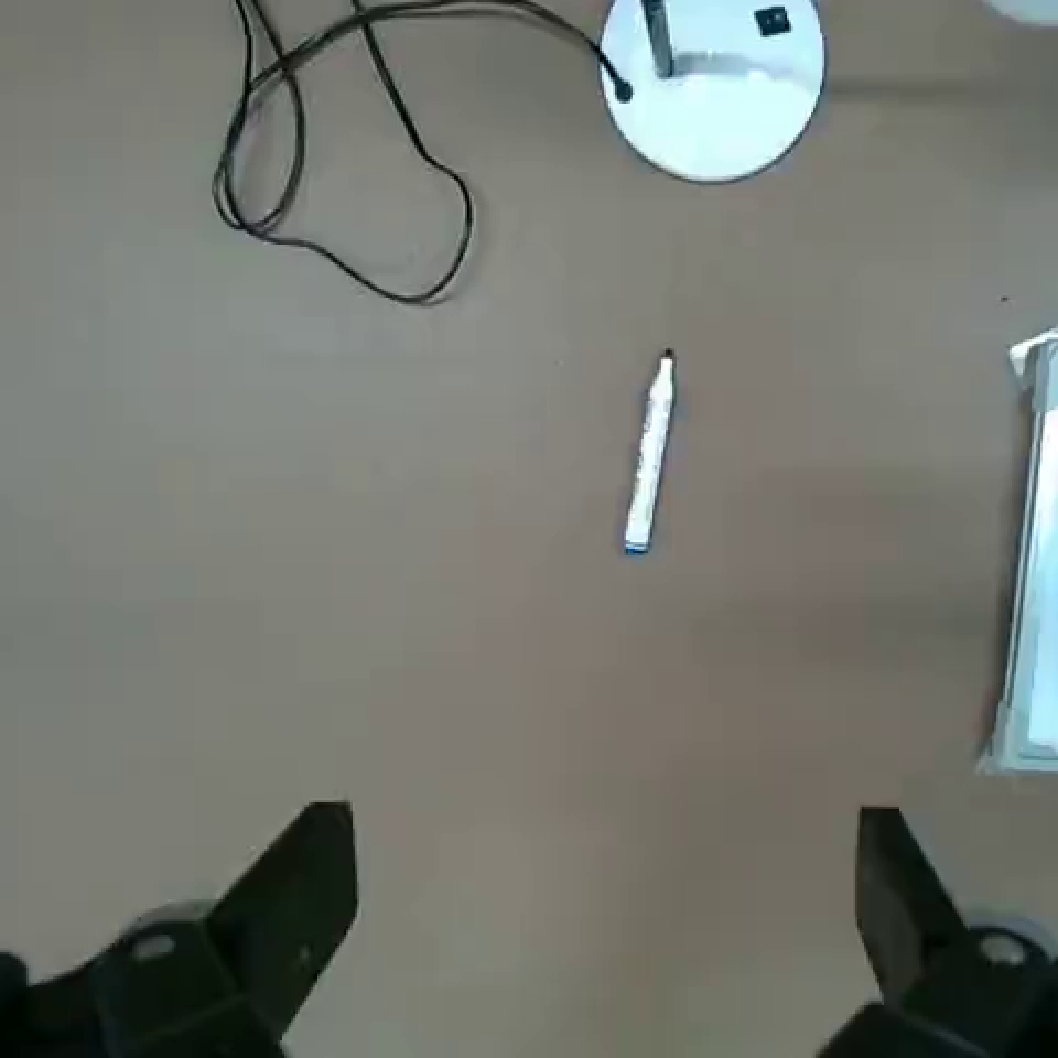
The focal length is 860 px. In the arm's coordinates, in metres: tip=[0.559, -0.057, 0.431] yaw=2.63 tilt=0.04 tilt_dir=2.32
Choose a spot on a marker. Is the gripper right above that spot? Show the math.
Marker: pixel (664, 386)
Spot straight below the gripper: (632, 531)
Gap right in the picture ≈ 0.021 m
Gap up in the picture ≈ 0.095 m
Picture right, in the arm's axes = (cos(yaw), sin(yaw)) = (cos(2.63), sin(2.63)) = (-0.872, 0.490)
Picture up, in the arm's axes = (-sin(yaw), cos(yaw)) = (-0.490, -0.872)
Move = gap right × picture right + gap up × picture up = 0.021 × (-0.872, 0.490) + 0.095 × (-0.490, -0.872) = (-0.065, -0.073) m
Target = tip + move = (0.559, -0.057) + (-0.065, -0.073) = (0.494, -0.130) m
Distance to move = √((-0.065)² + (-0.073)²) = 0.098 m
Lined up (within 0.02 m)? 0.098 ≥ 0.02, so no
